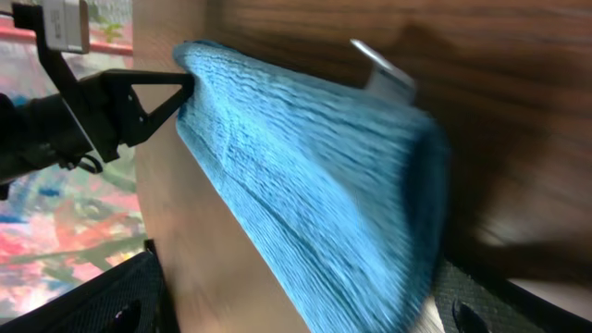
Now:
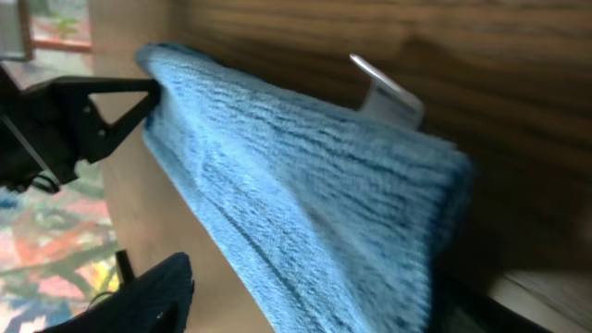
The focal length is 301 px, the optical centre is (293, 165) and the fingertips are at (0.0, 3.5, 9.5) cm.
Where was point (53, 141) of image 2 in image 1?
[99, 125]
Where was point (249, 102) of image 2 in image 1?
[269, 84]
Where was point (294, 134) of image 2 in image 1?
[304, 108]
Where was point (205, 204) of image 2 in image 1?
[229, 183]
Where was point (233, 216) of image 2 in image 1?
[254, 190]
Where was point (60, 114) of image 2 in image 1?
[108, 99]
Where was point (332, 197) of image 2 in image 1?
[331, 156]
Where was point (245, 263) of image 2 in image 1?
[263, 231]
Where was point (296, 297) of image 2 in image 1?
[313, 254]
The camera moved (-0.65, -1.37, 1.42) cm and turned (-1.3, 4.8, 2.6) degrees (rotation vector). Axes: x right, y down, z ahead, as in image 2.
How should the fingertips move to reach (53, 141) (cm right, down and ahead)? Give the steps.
Match in image 1: (99, 125)
Lens distortion: small
Without the rotation = (99, 125) rotated by (1.3, -4.8, -2.6) degrees = (59, 125)
Parallax in y = 125 - 141 = -16 px
Pixels from centre = 125 - 165 = -40 px
Depth = (focal length * move down - pixels from centre * move ahead) / parallax = (301 * (-1.37) - (-40) * 1.42) / (-16) = (-412.37 - (-56.8)) / (-16) = -355.57 / (-16) = 22.2 cm
Right of the camera ≈ -17.9 cm
Down from the camera ≈ -1.7 cm
From the fingertips = (right, down, depth) - fingertips = (-17.9, -1.7, 22.2) - (0.0, 3.5, 9.5) = (-17.9, -5.2, 12.7) cm
If I closed now, would that point be between the fingertips? no
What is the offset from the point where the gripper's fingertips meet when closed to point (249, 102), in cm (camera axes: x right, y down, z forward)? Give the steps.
Match in image 1: (269, 84)
Lens distortion: small
Without the rotation = (269, 84) rotated by (1.3, -4.8, -2.6) degrees = (239, 77)
Parallax in y = 77 - 102 = -25 px
Pixels from centre = 77 - 165 = -88 px
Depth = (focal length * move down - pixels from centre * move ahead) / parallax = (301 * (-1.37) - (-88) * 1.42) / (-25) = (-412.37 - (-124.96)) / (-25) = -287.41 / (-25) = 11.5 cm
Right of the camera = (x - centre x) * depth / focal length = (249 - 293) * 11.5 / 301 = -1.7 cm
Down from the camera = (y - centre y) * depth / focal length = (102 - 165) * 11.5 / 301 = -2.4 cm
From the fingertips = (right, down, depth) - fingertips = (-1.7, -2.4, 11.5) - (0.0, 3.5, 9.5) = (-1.7, -5.9, 2.0) cm
If I closed now, would that point be between the fingertips? no
